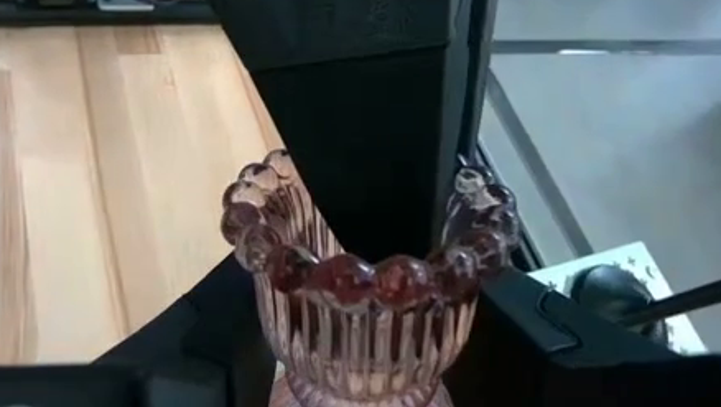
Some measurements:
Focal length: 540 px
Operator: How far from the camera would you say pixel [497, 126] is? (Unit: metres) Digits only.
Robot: 1.946
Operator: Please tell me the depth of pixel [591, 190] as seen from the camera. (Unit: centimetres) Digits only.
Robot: 198.3
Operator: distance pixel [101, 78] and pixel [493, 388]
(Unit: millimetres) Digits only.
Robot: 460
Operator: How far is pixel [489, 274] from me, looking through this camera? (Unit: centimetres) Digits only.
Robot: 7.3
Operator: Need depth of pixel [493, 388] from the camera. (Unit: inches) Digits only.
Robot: 3.1
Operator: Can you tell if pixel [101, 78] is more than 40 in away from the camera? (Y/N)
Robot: N.
